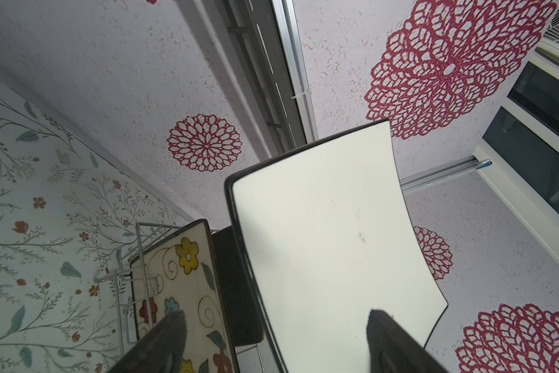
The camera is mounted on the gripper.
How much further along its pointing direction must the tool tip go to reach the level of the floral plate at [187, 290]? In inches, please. 6.9
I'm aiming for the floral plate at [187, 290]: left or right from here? left
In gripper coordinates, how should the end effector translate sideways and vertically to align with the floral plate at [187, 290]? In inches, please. left by 4.9, then down by 7.0
